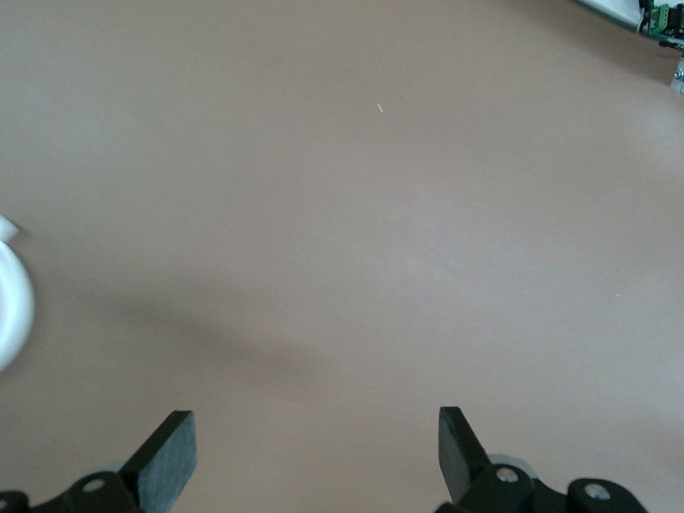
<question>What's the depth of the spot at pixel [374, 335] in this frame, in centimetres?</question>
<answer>about 41.5 centimeters</answer>
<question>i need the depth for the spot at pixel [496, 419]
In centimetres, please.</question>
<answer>about 43.0 centimeters</answer>
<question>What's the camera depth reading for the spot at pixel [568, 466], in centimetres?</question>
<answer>about 43.8 centimeters</answer>
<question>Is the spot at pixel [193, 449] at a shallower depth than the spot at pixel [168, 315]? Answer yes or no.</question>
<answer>yes</answer>
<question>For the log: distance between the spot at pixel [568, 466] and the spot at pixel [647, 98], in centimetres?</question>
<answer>about 40.5 centimeters</answer>
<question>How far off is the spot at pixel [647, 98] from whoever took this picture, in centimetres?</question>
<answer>about 44.5 centimeters</answer>
